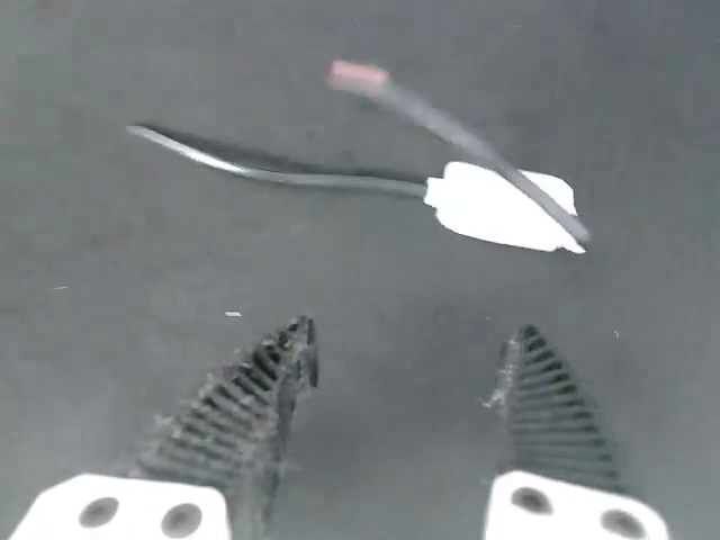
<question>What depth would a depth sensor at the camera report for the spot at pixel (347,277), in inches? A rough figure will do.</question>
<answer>9 inches.</answer>
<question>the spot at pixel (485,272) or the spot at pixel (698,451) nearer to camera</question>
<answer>The spot at pixel (485,272).</answer>
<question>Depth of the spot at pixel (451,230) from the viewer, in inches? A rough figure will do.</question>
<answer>9 inches.</answer>
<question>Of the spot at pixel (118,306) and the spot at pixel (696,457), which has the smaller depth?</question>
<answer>The spot at pixel (118,306).</answer>
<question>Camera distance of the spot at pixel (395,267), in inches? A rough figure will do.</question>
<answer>9 inches.</answer>
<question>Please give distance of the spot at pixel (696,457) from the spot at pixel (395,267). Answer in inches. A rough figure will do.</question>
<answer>8 inches.</answer>
